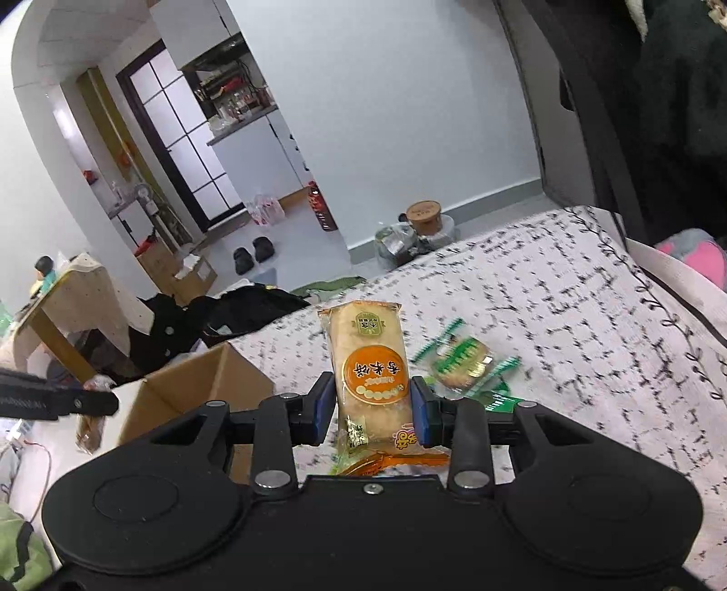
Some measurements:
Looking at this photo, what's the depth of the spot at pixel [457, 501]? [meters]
approximately 0.05 m
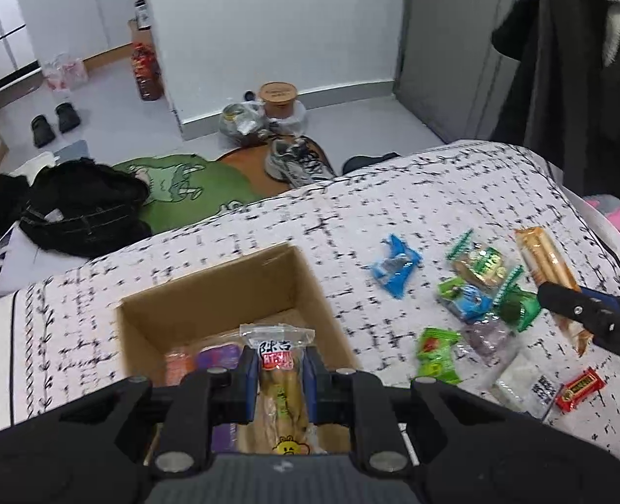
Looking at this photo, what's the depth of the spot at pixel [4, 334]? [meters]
approximately 0.32 m
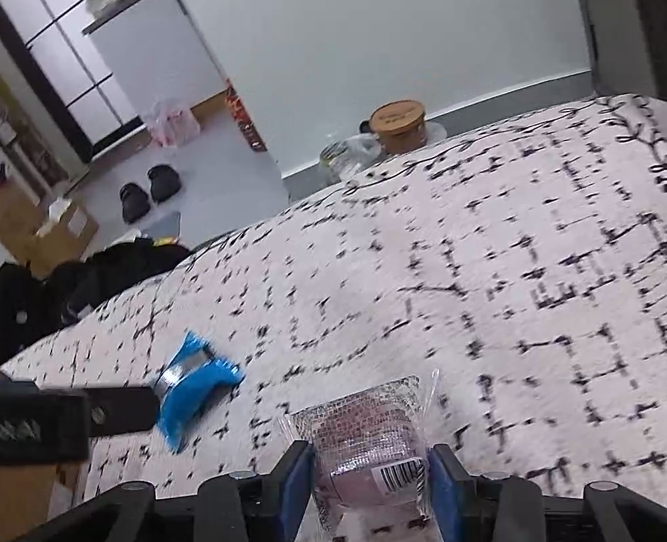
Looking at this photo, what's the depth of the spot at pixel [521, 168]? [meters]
approximately 0.27 m
